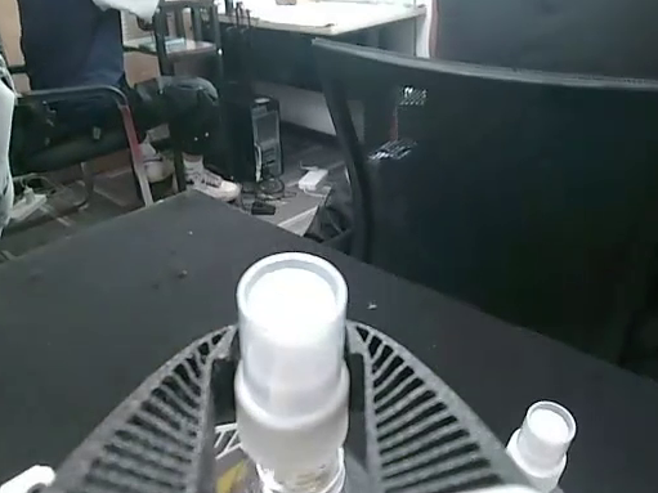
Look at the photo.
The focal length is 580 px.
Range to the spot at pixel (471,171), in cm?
63.0cm.
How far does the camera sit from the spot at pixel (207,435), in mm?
100mm.
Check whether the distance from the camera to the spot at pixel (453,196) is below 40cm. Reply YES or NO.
NO.
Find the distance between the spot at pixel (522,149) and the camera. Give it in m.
0.586m.
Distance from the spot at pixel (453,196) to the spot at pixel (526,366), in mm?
264mm.
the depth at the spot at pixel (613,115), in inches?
20.5in.
